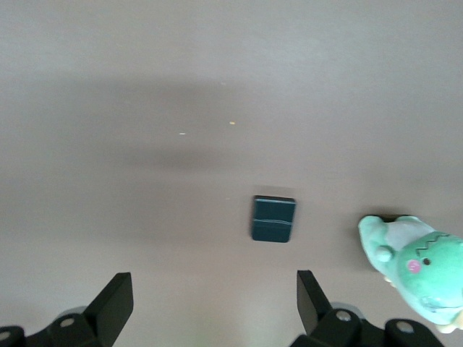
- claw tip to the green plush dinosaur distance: 32.6 cm.
